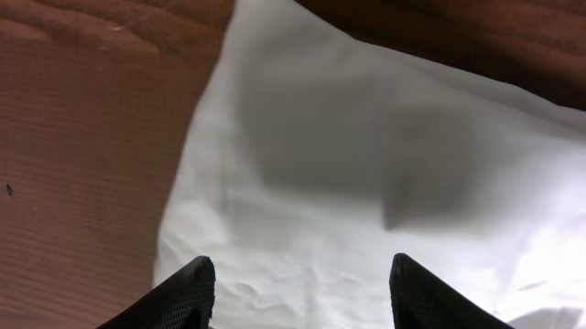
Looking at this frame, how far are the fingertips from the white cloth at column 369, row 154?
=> 7.2 centimeters.
